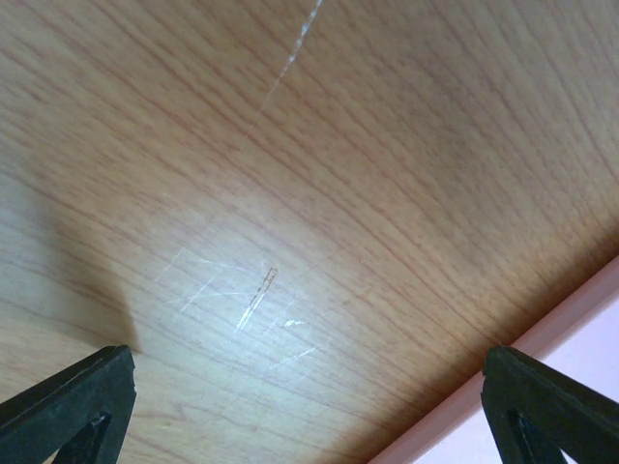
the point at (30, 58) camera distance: 0.067 m
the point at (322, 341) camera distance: 0.115 m
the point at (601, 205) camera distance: 0.113 m
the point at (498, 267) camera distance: 0.116 m
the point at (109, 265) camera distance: 0.088 m
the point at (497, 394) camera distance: 0.088 m
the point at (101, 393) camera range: 0.079 m
